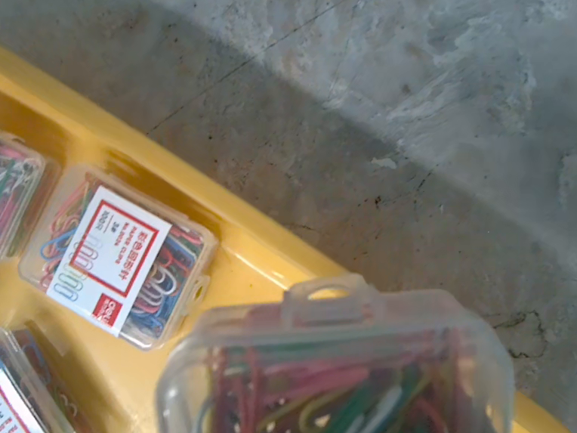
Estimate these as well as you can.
Estimate how far from the lens the spot at pixel [493, 58] is. (Unit: centimetres) 21.9 cm.
What's the straight distance from the spot at pixel [57, 347] over to the spot at pixel [68, 45] in centimetres? 13.3 cm
depth from camera for the spot at pixel [295, 41]
(Unit: centimetres) Roughly 23.6 cm from the viewpoint.
Can you tell if the spot at pixel [57, 347] is more than 60 cm away from the camera? no
